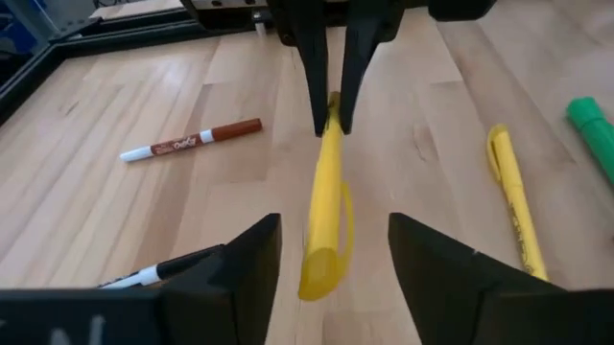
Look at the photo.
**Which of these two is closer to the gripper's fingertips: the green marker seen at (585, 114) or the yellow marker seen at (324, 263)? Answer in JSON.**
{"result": "yellow marker"}

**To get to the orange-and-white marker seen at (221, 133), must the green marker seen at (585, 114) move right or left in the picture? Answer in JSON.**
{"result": "left"}

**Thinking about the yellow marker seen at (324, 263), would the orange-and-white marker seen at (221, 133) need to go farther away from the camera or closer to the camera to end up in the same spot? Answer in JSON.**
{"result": "closer"}

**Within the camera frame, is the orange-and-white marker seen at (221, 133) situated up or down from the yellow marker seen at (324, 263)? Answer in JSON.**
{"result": "up"}

